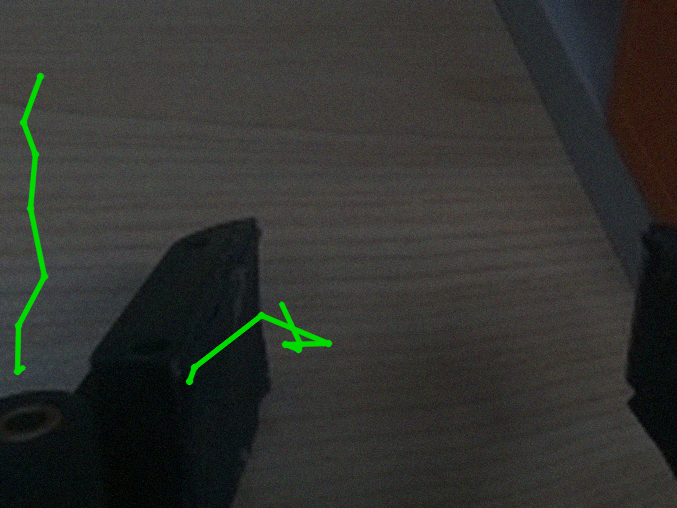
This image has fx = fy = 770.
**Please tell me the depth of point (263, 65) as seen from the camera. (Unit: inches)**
5.9

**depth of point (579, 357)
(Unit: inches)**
5.0

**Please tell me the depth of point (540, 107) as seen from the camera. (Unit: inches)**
6.3

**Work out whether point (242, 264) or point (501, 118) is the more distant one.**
point (501, 118)

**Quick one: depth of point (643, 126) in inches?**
5.2

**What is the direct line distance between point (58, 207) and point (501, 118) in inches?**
3.4

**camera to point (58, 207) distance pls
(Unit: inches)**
4.8

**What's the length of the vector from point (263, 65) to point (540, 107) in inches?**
2.3

